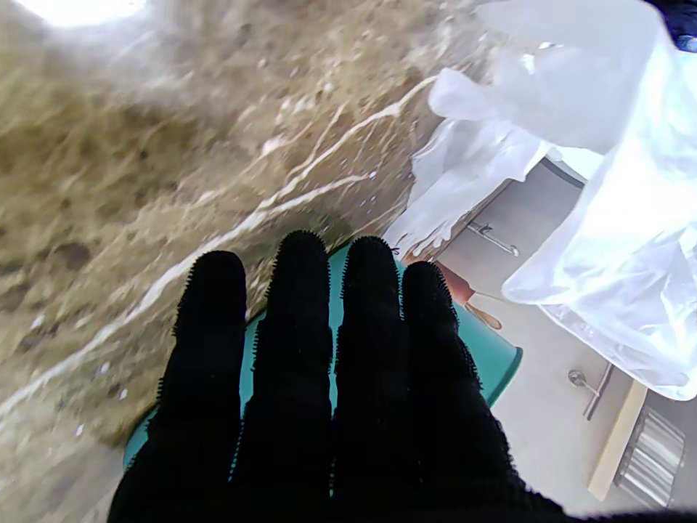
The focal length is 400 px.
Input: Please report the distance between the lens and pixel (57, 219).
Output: 0.119 m
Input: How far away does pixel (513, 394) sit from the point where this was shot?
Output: 0.664 m
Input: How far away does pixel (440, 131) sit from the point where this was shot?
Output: 0.292 m
